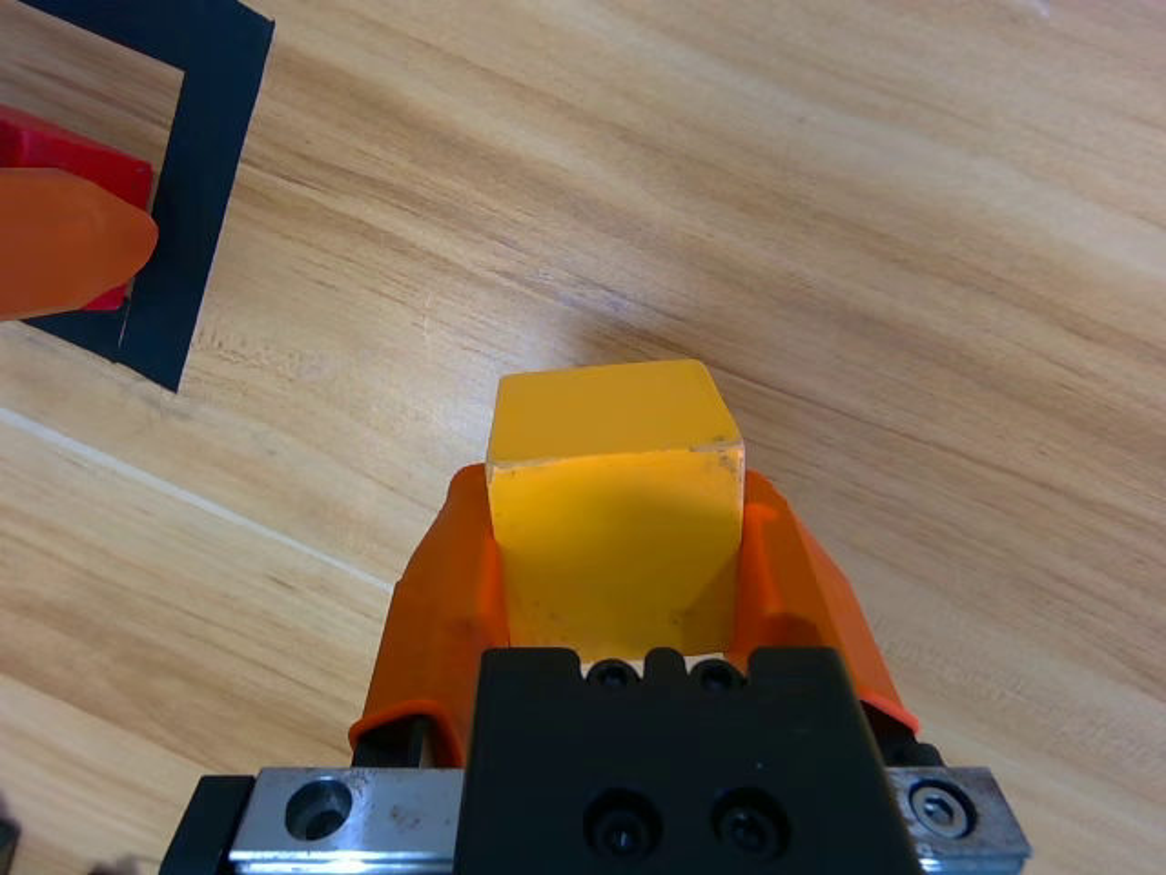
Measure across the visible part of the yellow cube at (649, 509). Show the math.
Actual span ~ 4.1 cm
Endpoints: (493, 521), (742, 503)
Span in the image = sqrt((742 - 493)**2 + (521 - 503)**2) = 250 px
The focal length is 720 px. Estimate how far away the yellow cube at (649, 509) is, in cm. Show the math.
Depth = focal length * actual span / span in the image = 720 * 4.1 / 250 = 11.8 cm
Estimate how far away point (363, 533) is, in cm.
20.7
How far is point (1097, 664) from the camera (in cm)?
18.9
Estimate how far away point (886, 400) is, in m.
0.179
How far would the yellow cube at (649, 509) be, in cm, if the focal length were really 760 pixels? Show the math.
Depth = focal length * actual span / span in the image = 760 * 4.1 / 250 = 12.5 cm
